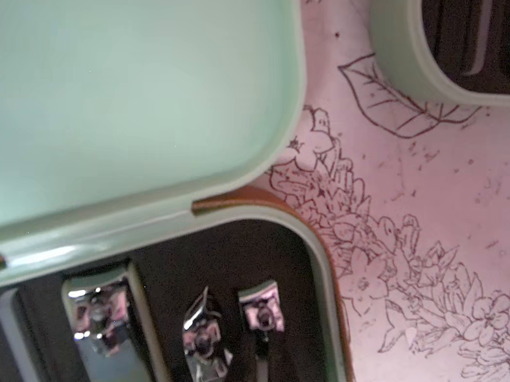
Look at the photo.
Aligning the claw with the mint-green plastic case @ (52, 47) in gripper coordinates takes 5.3 centimetres to the left and 7.6 centimetres up.
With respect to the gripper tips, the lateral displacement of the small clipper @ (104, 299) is 4.1 centimetres to the left.
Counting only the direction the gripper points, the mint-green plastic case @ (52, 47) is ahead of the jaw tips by 2.2 centimetres.
